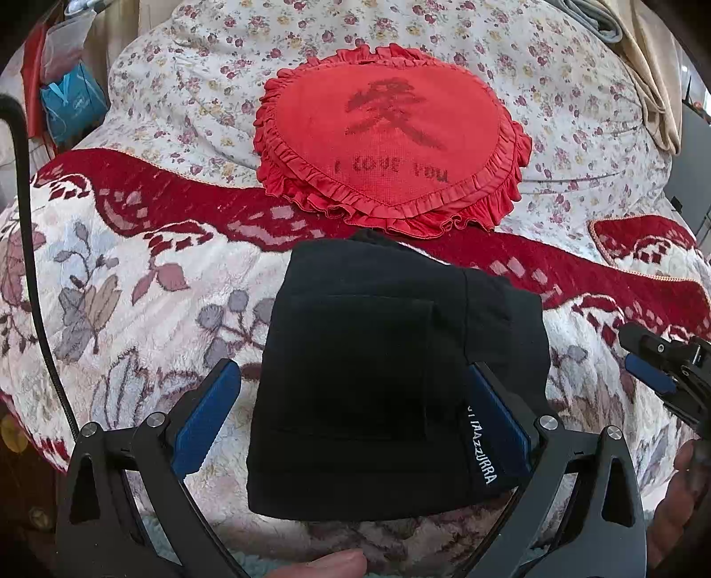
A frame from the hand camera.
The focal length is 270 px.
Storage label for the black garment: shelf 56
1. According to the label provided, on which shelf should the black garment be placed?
Shelf 56
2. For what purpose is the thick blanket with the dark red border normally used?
Keeping warm in bed
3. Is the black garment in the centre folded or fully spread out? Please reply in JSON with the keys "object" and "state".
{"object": "black garment", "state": "folded"}
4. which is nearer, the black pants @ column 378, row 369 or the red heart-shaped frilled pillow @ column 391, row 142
black pants
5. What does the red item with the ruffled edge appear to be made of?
It appears to be made of fabric.
